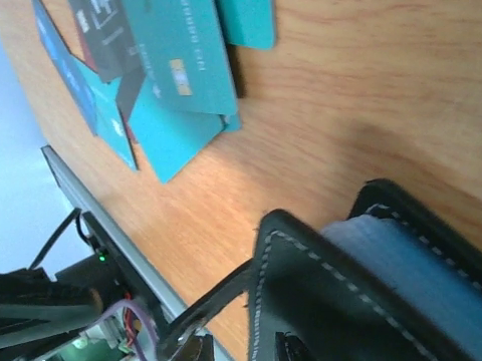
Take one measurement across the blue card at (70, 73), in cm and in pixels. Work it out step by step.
Real size ≈ 8.7 cm
Opposite edges: (32, 4), (96, 120)
Size in pixels = √((96 − 32)² + (120 − 4)²) = 132 px
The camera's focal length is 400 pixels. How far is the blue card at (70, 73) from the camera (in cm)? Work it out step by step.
Distance = focal length × real size / size in pixels = 400 × 8.7 / 132 = 26.4 cm
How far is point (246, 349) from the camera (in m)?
0.213
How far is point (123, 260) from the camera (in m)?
0.402
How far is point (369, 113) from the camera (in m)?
0.074
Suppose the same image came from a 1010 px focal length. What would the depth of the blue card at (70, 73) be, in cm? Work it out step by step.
Distance = focal length × real size / size in pixels = 1010 × 8.7 / 132 = 66.6 cm
